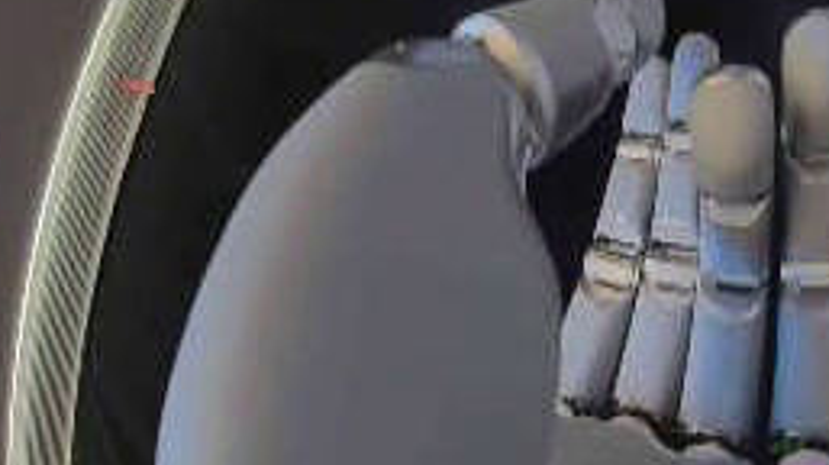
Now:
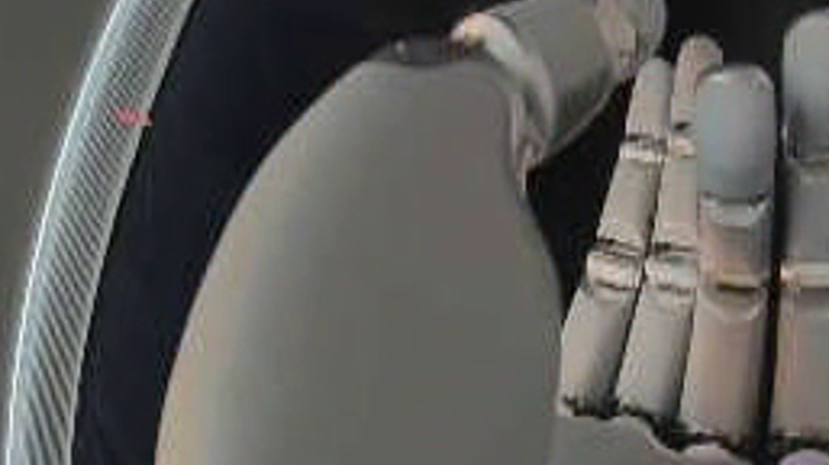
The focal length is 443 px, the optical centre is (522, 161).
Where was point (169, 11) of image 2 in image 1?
out of view
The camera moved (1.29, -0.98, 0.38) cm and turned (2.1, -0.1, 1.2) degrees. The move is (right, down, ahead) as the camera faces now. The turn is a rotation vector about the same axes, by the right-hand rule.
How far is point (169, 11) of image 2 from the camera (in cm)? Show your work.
Same point in image 1: out of view, so can't triangulate
Depth ≈ 103.6 cm
